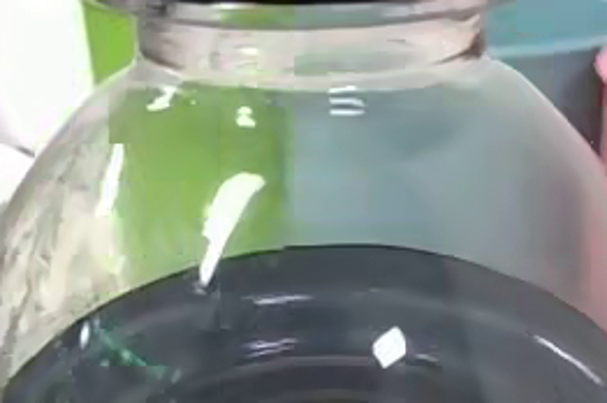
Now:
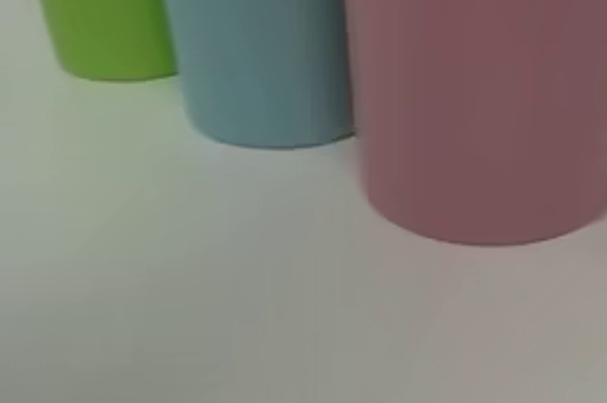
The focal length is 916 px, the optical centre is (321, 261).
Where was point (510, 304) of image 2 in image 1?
out of view
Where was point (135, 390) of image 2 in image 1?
out of view
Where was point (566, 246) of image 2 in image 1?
out of view
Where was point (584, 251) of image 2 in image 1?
out of view
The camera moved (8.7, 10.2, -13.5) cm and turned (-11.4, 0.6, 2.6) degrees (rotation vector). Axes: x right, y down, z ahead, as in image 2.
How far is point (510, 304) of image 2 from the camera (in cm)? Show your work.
Match in image 1: out of view, so can't triangulate
Depth by eye ≈ 44.5 cm
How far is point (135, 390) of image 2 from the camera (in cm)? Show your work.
Match in image 1: out of view, so can't triangulate
Depth by eye ≈ 41.6 cm
